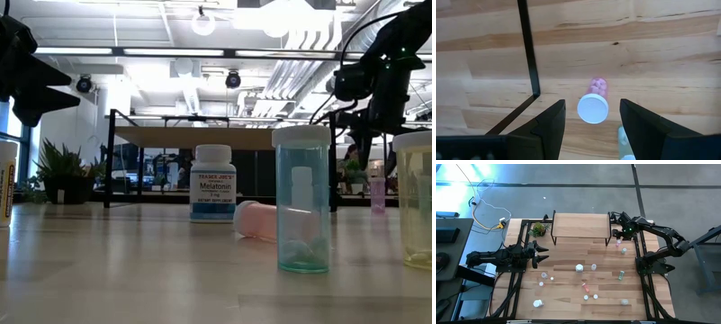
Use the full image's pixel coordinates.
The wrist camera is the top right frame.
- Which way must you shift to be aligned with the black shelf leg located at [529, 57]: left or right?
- From what I can see, left.
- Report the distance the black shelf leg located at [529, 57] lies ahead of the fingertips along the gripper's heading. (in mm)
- Something like 90 millimetres.
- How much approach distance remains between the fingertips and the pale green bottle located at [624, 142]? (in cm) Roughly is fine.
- 4 centimetres more.
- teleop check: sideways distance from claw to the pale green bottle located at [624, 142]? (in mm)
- It comes to 41 millimetres to the right.
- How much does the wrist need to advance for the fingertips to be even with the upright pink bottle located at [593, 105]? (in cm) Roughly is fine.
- Something like 1 centimetre.
